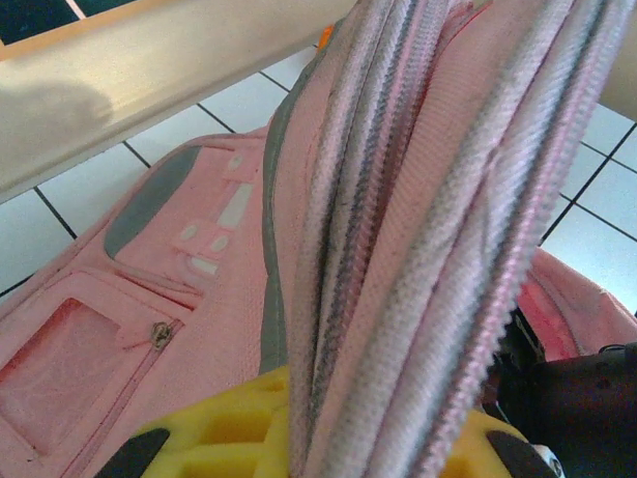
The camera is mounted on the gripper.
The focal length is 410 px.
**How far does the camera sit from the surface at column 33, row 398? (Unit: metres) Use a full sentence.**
In camera coordinates, the surface at column 33, row 398 has a depth of 0.293 metres.

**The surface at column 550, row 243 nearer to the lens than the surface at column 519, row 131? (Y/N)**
N

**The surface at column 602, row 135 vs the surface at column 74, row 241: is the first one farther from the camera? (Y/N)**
Y

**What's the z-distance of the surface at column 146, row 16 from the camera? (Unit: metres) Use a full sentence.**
The surface at column 146, row 16 has a depth from the camera of 0.427 metres.

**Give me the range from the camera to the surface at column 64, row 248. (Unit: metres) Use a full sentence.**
In camera coordinates, the surface at column 64, row 248 has a depth of 0.373 metres.

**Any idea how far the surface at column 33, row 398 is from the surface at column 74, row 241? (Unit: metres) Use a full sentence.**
The actual distance between the surface at column 33, row 398 and the surface at column 74, row 241 is close to 0.143 metres.

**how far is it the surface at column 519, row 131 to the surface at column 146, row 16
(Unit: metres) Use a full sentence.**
The vector from the surface at column 519, row 131 to the surface at column 146, row 16 has a length of 0.483 metres.

